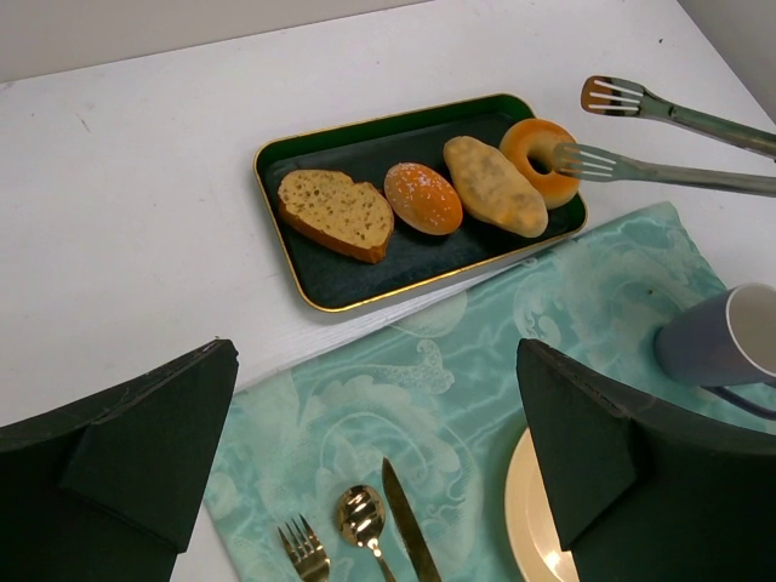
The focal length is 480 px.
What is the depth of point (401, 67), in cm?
53.7
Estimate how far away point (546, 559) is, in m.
0.38
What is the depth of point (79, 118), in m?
0.44
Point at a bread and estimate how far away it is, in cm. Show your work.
Pixel: (343, 215)
Edges: (279, 188), (390, 232)
Size in the image = sqrt((390 - 279)^2 + (232 - 188)^2) = 119 px
True size ≈ 10.8 cm
Distance = focal length * true size / size in the image = 480 * 10.8 / 119 = 43.6 cm
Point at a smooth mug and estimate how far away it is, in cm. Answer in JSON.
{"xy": [718, 344], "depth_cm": 39.4}
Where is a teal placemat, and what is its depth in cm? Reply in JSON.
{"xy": [421, 393], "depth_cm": 41.3}
